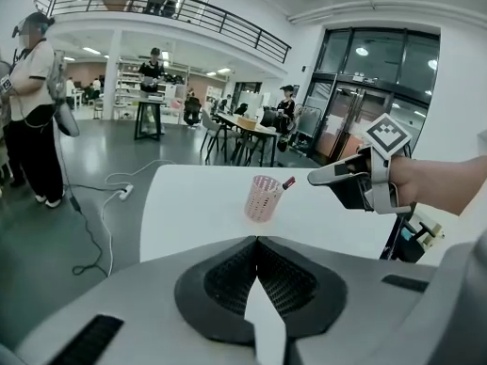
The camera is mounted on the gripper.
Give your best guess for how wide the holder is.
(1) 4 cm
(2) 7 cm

2

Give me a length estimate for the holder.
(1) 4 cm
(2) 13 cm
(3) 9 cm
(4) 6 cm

2

